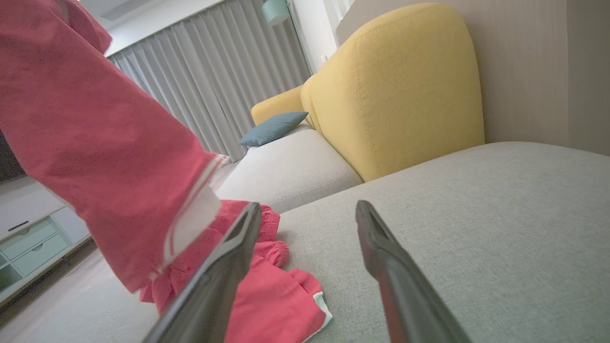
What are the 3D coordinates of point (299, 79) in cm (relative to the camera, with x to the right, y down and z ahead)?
(-8.6, -164.0, 346.2)

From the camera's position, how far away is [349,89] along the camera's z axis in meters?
0.564

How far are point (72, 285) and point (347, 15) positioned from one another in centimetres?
253.8

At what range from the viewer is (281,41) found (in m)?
3.289

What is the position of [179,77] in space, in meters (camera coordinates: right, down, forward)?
(-1.824, -1.637, 3.363)

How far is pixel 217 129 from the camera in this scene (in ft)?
11.940

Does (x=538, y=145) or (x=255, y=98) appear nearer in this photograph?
(x=538, y=145)

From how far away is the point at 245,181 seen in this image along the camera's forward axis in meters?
0.865

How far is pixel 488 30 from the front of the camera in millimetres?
485

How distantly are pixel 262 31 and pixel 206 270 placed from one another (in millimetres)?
3926

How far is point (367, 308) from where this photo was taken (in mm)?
219

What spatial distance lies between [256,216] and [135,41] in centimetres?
435.6

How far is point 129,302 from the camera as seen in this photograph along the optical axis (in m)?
0.383

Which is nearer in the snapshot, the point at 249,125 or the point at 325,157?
the point at 325,157

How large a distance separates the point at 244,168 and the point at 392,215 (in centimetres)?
90.7

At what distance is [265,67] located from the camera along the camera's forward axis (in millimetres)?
3396

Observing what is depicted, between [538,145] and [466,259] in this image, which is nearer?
[466,259]

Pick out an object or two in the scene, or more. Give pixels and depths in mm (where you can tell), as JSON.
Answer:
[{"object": "low white cabinet", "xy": [33, 242]}, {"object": "garment", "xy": [96, 143]}, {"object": "blue cushion", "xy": [274, 127], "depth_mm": 1726}]
